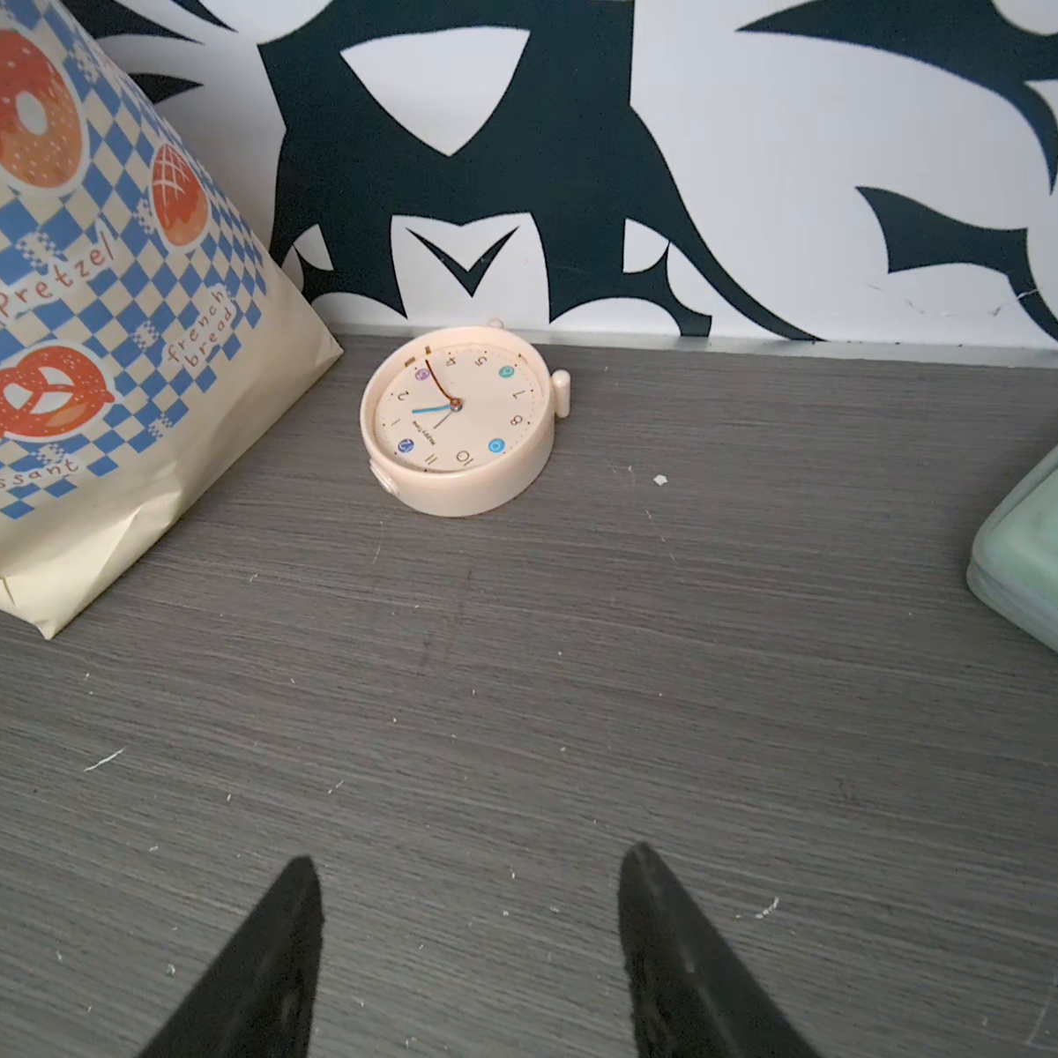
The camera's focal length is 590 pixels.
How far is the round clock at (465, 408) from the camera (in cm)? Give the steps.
Physical size ~ 13.3 cm
Opposite edges: (404, 501), (515, 335)
Size in the image = sqrt((515 - 404)**2 + (501 - 335)**2) = 200 px
Depth = focal length * physical size / size in the image = 590 * 13.3 / 200 = 39.2 cm
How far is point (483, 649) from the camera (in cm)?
32.8
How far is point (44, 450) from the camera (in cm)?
32.3
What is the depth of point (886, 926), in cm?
23.7
